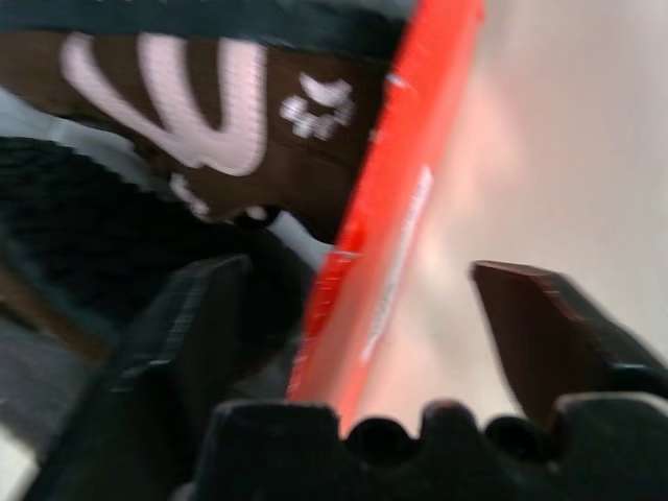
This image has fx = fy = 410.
Point (158, 312) lies at roughly 2.8 inches from the camera.
Point (580, 361) and point (145, 435) are 2.7 inches apart.
In camera coordinates, point (580, 361) has a depth of 2.6 inches.
